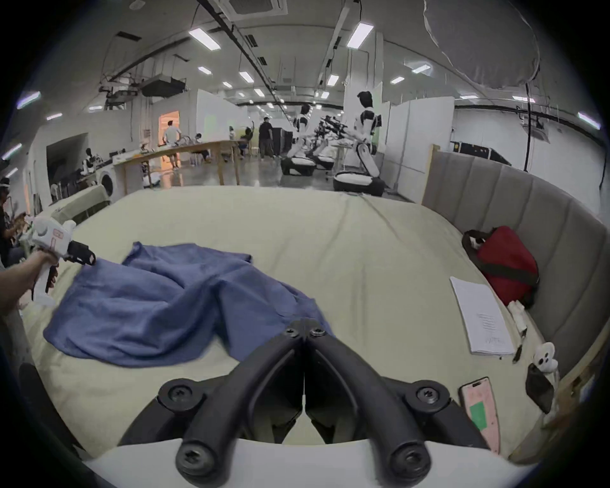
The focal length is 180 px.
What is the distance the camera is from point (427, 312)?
271 mm

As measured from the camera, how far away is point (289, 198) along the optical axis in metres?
0.780

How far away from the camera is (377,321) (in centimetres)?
26.0

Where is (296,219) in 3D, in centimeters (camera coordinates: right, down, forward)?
(-2.9, -8.0, 57.7)

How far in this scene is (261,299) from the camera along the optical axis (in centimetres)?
25.9

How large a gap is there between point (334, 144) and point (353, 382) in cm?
432.4

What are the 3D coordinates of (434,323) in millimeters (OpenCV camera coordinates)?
(233, 142, 249)

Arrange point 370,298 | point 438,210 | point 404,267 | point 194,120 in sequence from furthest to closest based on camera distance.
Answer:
point 194,120 → point 438,210 → point 404,267 → point 370,298

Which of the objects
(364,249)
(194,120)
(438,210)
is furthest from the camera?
(194,120)

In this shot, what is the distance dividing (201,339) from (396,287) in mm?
359

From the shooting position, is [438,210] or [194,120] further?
[194,120]

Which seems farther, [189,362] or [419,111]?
[419,111]

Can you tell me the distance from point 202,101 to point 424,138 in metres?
7.119

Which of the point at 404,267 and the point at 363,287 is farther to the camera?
the point at 404,267

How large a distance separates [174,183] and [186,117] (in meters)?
3.786

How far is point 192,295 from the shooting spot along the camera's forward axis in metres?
0.211

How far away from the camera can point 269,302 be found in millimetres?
264

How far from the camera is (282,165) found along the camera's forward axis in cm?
343.1

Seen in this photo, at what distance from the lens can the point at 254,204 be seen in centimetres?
68.6

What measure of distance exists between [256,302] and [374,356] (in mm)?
187

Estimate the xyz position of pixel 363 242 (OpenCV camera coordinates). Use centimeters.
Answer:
(16.0, -0.6, 47.7)

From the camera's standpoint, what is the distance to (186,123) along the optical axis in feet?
15.238

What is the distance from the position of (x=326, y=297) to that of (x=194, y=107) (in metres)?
7.502
